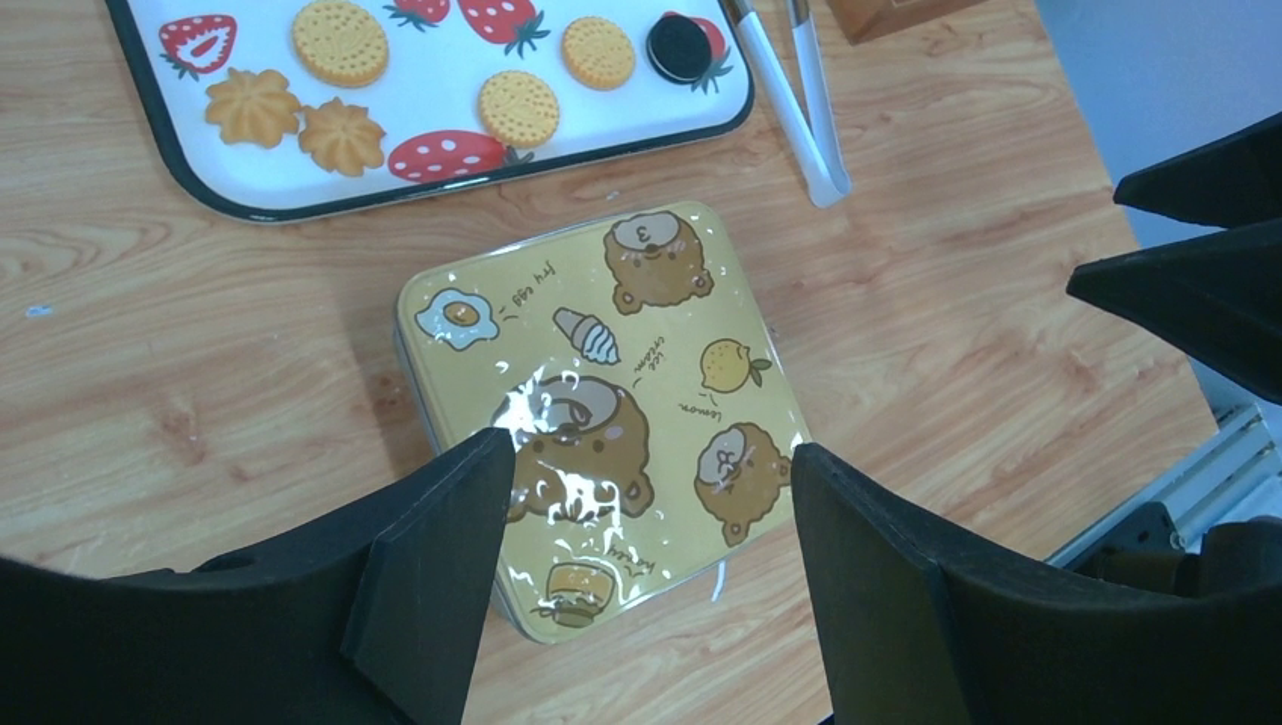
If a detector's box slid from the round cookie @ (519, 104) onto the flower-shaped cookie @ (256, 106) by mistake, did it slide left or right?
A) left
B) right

A)

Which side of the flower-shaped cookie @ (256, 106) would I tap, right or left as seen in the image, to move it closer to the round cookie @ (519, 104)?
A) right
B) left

B)

